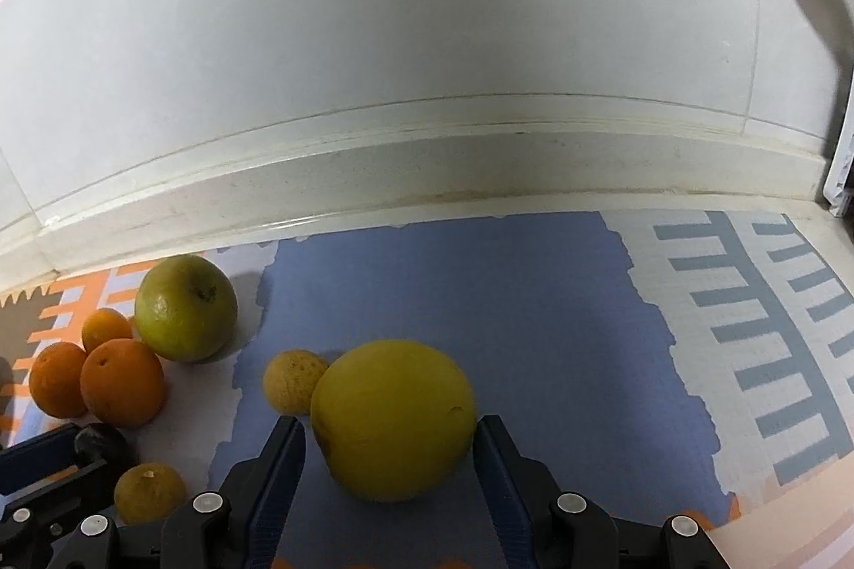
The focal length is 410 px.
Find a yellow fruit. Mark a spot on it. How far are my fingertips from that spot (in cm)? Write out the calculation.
Where the fingertips would meet: at (392, 427), depth ≈ 12.9 cm
Yellow fruit: at (392, 416), depth ≈ 10.1 cm
Ahead = object depth − fingertip depth = 10.1 − 12.9 = -2.8 cm
Right of the fingertips ≈ 0.0 cm
Down from the fingertips ≈ -1.1 cm
Distance = √(ahead² + right² + down²) = √((-2.8)² + 0.0² + (-1.1)²) = 3.0 cm
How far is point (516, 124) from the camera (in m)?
0.211
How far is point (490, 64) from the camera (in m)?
0.194
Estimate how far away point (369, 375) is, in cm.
10.8
